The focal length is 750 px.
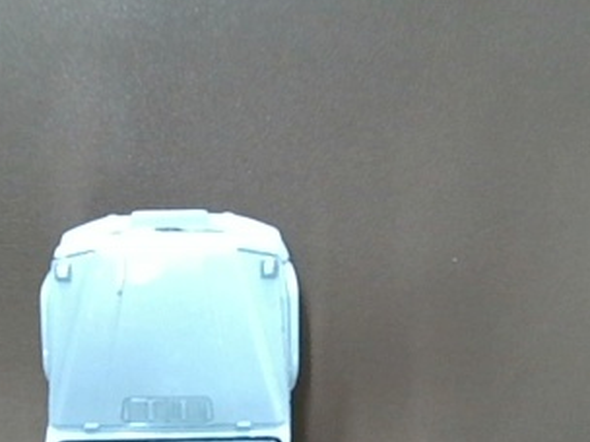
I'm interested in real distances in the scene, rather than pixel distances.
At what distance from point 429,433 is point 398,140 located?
68mm

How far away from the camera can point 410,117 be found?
0.173m

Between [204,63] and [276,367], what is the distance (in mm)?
70

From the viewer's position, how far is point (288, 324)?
148 millimetres

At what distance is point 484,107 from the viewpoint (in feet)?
0.572

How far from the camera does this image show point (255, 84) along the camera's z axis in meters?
0.170

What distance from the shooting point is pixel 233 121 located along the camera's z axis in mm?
170

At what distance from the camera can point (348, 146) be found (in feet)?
0.564

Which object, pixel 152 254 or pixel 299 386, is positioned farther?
pixel 299 386

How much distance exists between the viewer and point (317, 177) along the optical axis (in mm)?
172

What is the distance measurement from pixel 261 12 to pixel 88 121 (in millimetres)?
45

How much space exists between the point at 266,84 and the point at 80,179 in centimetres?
4.6

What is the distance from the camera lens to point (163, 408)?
0.135 m

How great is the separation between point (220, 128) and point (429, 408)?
80mm

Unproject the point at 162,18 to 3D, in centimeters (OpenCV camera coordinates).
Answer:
(-2.9, -4.4, 16.8)

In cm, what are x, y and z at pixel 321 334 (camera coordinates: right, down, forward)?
(0.6, 2.6, 17.2)

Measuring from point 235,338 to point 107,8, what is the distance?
79 mm

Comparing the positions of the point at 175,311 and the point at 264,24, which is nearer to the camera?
the point at 175,311

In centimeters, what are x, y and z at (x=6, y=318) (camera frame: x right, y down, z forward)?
(-6.6, 2.2, 16.6)

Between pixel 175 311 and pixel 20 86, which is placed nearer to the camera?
pixel 175 311

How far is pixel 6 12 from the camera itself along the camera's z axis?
0.166 meters
